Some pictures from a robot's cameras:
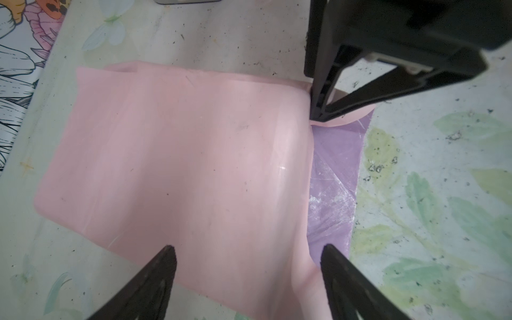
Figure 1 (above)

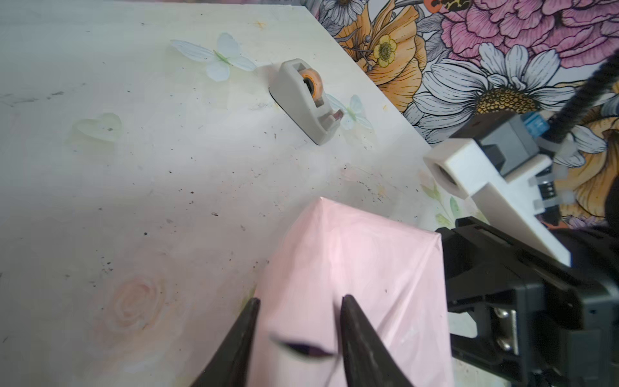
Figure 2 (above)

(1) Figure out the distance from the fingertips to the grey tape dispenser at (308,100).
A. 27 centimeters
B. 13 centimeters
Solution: A. 27 centimeters
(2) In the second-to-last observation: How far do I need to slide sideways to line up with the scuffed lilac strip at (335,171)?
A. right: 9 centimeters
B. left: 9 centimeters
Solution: A. right: 9 centimeters
